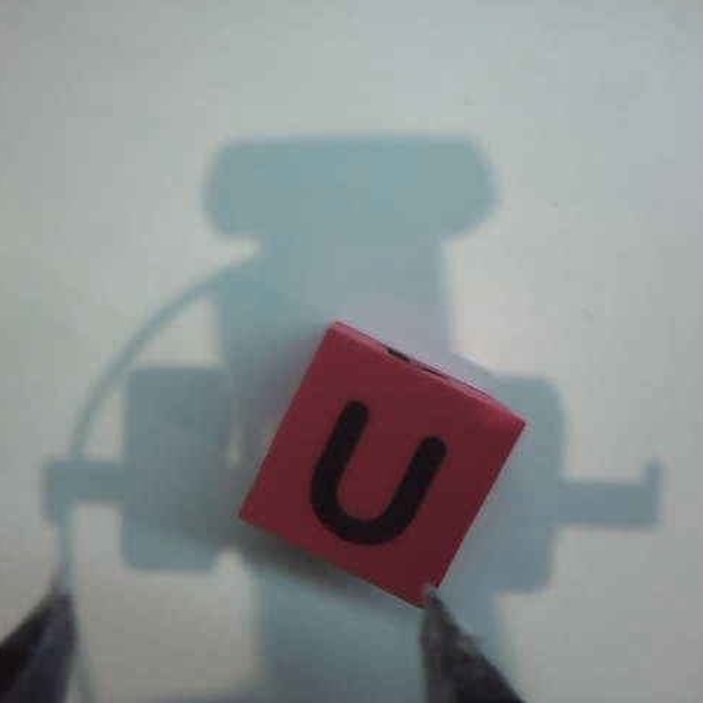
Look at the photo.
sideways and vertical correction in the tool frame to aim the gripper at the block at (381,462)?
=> Right 2.5 centimeters / down 2.3 centimeters
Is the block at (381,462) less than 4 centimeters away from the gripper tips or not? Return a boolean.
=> False
